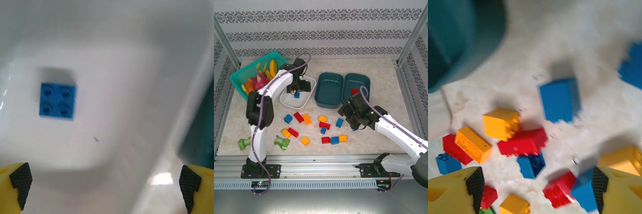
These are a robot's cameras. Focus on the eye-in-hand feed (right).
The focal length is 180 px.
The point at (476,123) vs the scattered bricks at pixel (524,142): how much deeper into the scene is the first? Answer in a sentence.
How much farther the point at (476,123) is than the scattered bricks at pixel (524,142) from the camera: 88mm.
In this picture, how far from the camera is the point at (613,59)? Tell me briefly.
The point at (613,59) sits 166mm from the camera.
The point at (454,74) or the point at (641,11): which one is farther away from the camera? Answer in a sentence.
Depth comparison of the point at (454,74) and the point at (641,11): the farther is the point at (454,74).
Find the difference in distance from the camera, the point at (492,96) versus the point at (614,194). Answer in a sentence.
The range offset of the point at (492,96) beyond the point at (614,194) is 196mm.
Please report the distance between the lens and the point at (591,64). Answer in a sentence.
In this image, the depth of the point at (591,64) is roughly 178mm.
